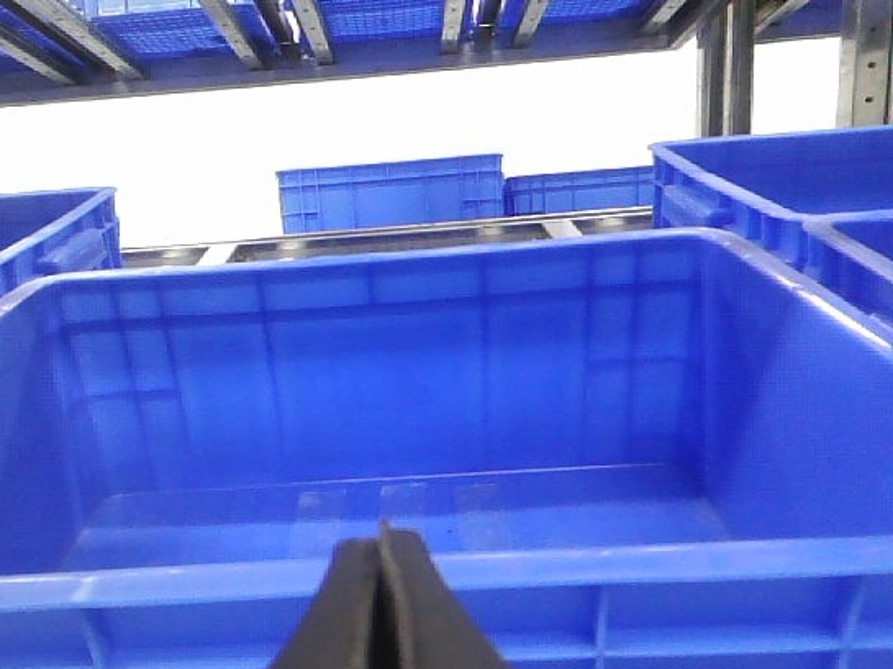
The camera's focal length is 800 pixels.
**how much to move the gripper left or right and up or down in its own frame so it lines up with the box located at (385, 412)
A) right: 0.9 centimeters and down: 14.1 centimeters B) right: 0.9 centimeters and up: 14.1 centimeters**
A)

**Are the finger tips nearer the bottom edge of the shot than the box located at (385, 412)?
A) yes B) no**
A)

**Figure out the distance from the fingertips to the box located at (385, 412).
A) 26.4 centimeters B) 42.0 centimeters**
B)

